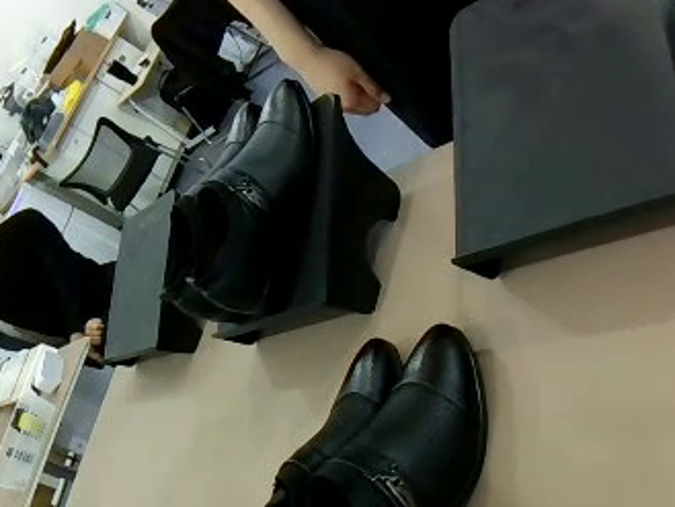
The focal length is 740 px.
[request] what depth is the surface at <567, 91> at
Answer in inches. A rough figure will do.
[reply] Depth: 22 in.
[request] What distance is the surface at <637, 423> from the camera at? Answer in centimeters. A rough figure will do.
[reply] 46 cm or so.
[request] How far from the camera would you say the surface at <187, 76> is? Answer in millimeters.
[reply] Depth: 4156 mm.
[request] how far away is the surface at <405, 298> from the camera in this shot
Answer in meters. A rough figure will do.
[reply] It's 0.74 m away.
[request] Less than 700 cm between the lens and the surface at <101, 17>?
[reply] Yes
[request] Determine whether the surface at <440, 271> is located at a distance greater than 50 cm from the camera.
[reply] Yes
